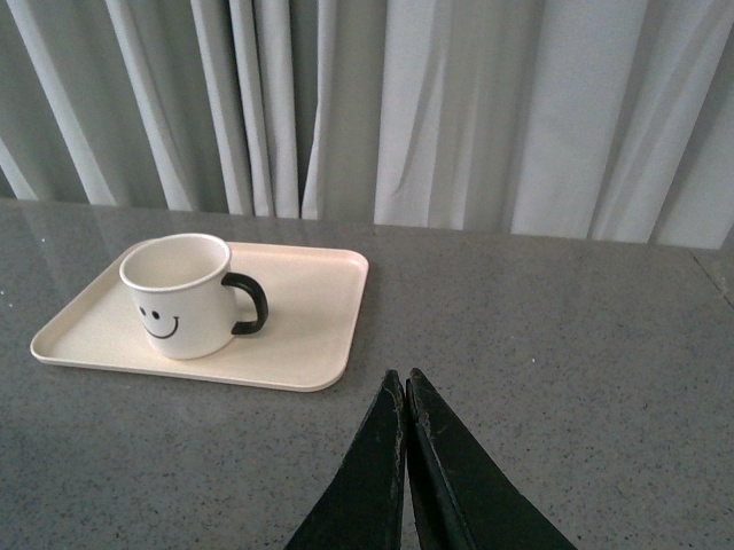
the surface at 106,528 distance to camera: 11.5 inches
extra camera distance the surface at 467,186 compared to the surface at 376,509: 20.8 inches
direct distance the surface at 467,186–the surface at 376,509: 22.3 inches
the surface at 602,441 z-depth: 13.7 inches
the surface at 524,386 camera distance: 15.6 inches
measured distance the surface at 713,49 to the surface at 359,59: 14.1 inches
